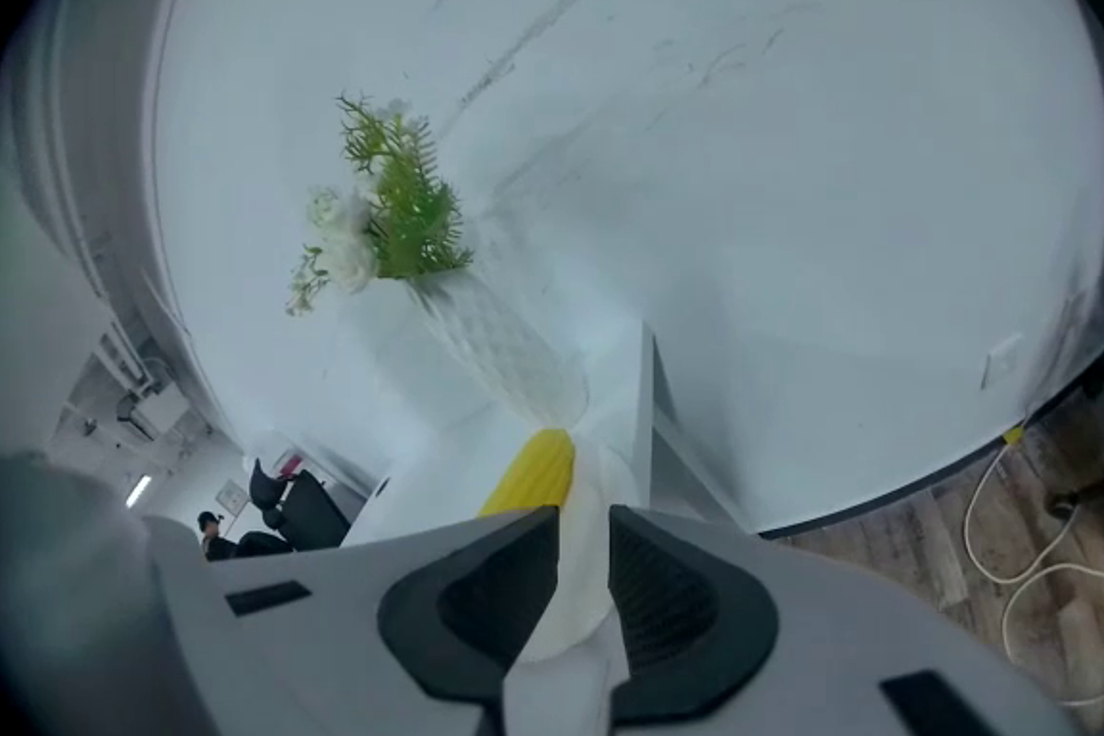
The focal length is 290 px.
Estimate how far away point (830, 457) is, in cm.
43.3
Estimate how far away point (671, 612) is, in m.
0.066
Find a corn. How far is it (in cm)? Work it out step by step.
Location: (535, 478)
Endpoints: (510, 465), (564, 502)
Size in pixels = sqrt((564 - 510)^2 + (502 - 465)^2) = 65 px
Real size ≈ 4.7 cm
Distance from the camera = focal length * real size / size in pixels = 290 * 4.7 / 65 = 21.0 cm
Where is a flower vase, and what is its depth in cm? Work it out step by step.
Location: (489, 338)
Endpoints: (470, 373), (521, 318)
Size in pixels = sqrt((521 - 470)^2 + (373 - 318)^2) = 75 px
Real size ≈ 6.6 cm
Distance from the camera = focal length * real size / size in pixels = 290 * 6.6 / 75 = 25.5 cm
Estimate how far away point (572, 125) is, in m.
0.238
